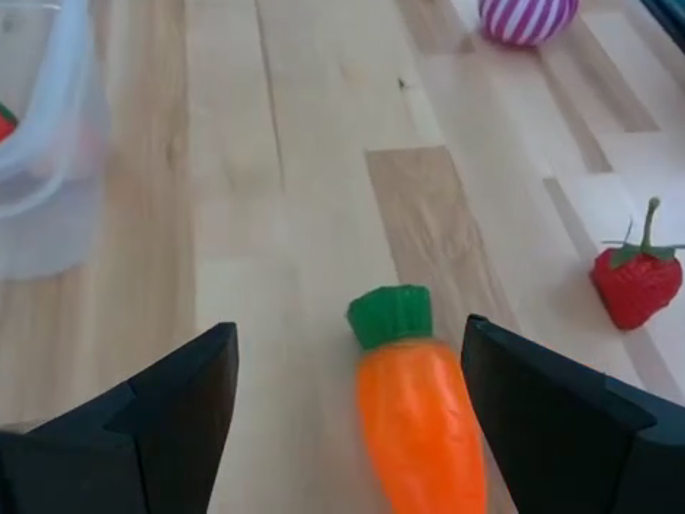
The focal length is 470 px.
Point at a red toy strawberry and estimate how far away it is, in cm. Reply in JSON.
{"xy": [638, 269], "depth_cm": 18.7}
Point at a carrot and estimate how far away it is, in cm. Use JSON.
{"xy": [422, 435], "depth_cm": 14.3}
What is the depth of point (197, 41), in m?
0.28
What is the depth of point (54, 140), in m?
0.13
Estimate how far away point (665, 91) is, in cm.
28.7
